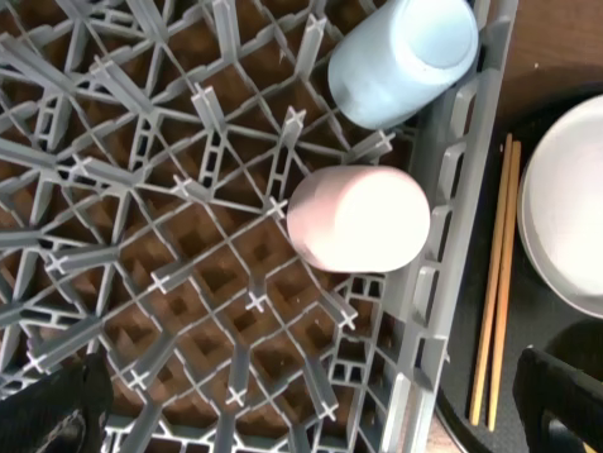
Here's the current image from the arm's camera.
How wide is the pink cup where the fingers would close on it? 2.4 inches.
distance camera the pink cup 8.7 inches.
